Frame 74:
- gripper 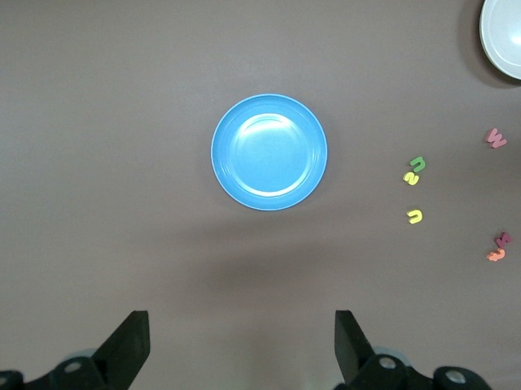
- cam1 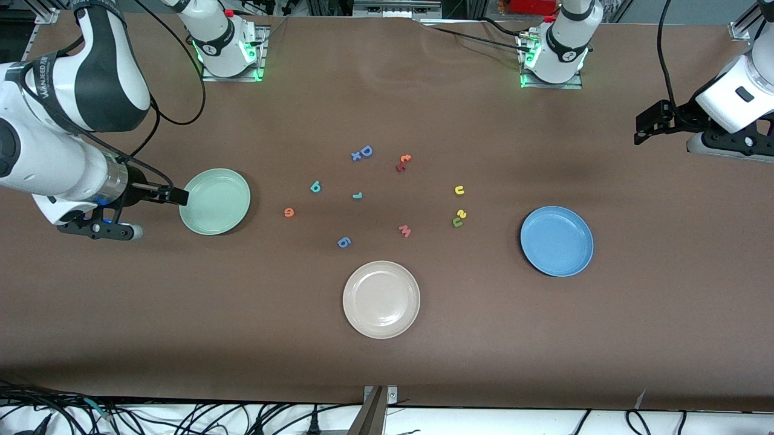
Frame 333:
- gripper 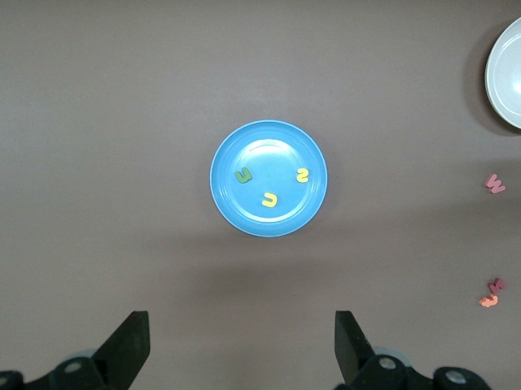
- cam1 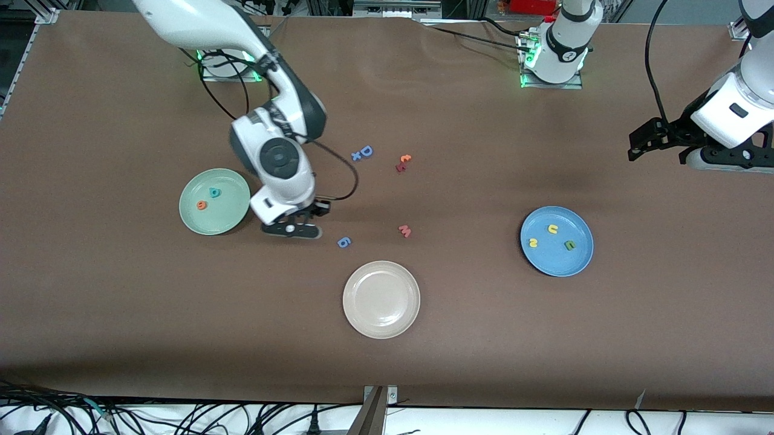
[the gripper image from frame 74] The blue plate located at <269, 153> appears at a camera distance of 21.8 inches.
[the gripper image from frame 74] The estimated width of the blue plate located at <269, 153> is 7.8 inches.
